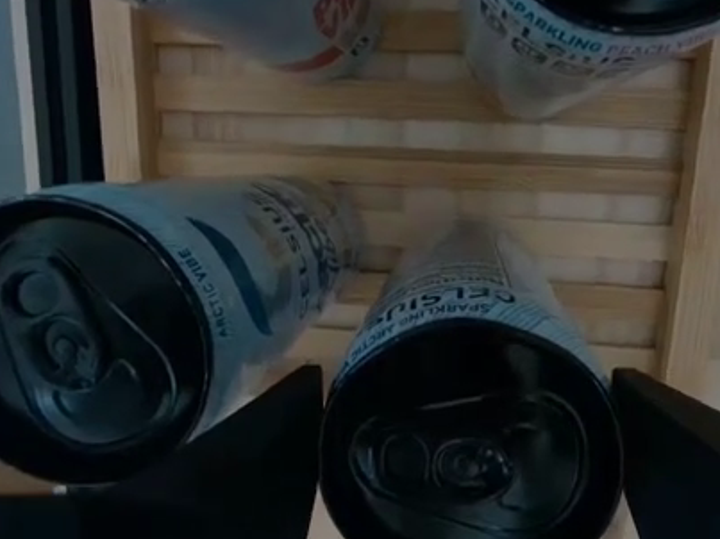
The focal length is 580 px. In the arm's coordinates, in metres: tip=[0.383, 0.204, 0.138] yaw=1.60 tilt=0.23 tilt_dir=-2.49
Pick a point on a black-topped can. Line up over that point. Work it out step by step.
Black-topped can: pixel (563, 33)
Spot straight below the gripper: (480, 400)
Offset right in the picture ≈ 0.013 m
Offset up in the picture ≈ 0.063 m
Picture right, in the arm's axes = (cos(yaw), sin(yaw)) = (cos(1.60), sin(1.60)) = (-0.029, 1.000)
Picture up, in the arm's axes = (-sin(yaw), cos(yaw)) = (-1.000, -0.029)
Move = offset right × picture right + offset up × picture up = 0.013 × (-0.029, 1.000) + 0.063 × (-1.000, -0.029) = (-0.063, 0.011) m
Goal = tip + move = (0.383, 0.204) + (-0.063, 0.011) = (0.320, 0.215) m
Length of the move = √((-0.063)² + 0.011²) = 0.064 m
Lined up before the move (within 0.02 m)? 0.064 ≥ 0.02, so no
